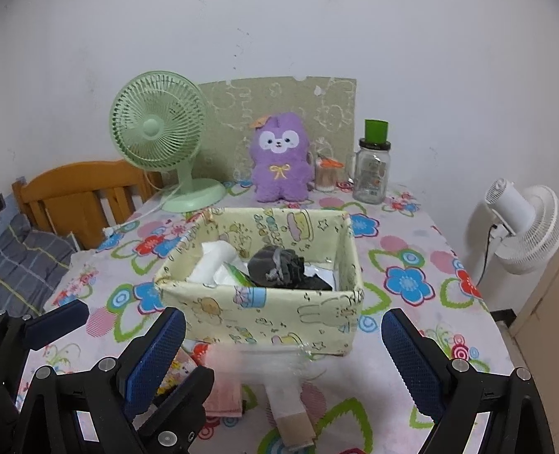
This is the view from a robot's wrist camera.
Roughly how much farther back than point column 332, row 349 is point column 147, row 273 (millimeters)? Format: JSON

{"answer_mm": 142}

Roughly how much farther back than point column 293, row 259 is point column 445, row 119 (millimeters)? Format: JSON

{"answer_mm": 255}

Roughly how much farther back than point column 452, row 269 is point column 109, row 218 (millimeters)? Format: JSON

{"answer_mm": 457}

Range to point column 93, row 167 (millimeters)? Format: JSON

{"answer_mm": 673}

Please give distance of point column 147, row 273 from point column 93, row 167. Give it in millimeters. Format: JSON

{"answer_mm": 573}

If you stretched a string from point column 293, row 259 straight to point column 445, row 119, how long would it be (millimeters)? Format: JSON

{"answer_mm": 609}

How far is point column 452, row 269 located from point column 332, row 349 (millimeters)? Format: JSON

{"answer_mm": 266}

